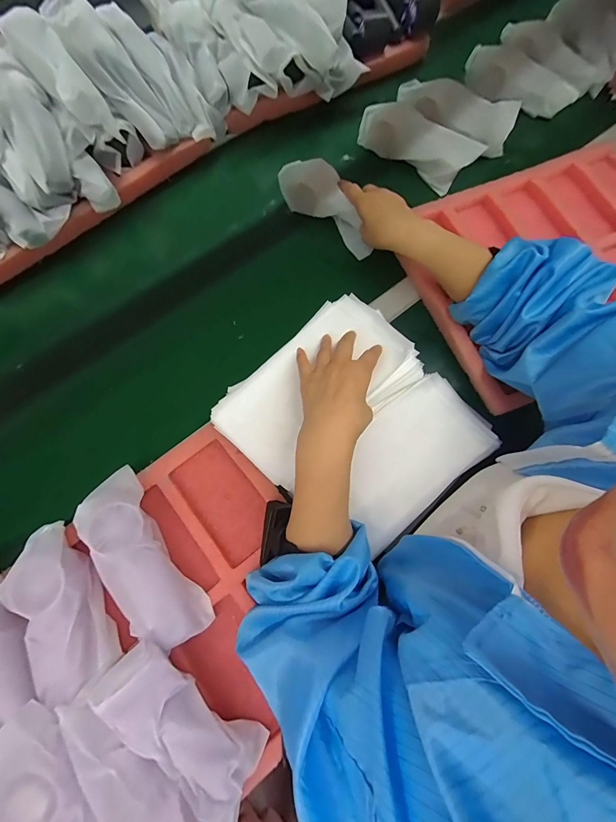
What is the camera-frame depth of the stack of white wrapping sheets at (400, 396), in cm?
40.8
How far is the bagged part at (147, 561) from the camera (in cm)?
34.9
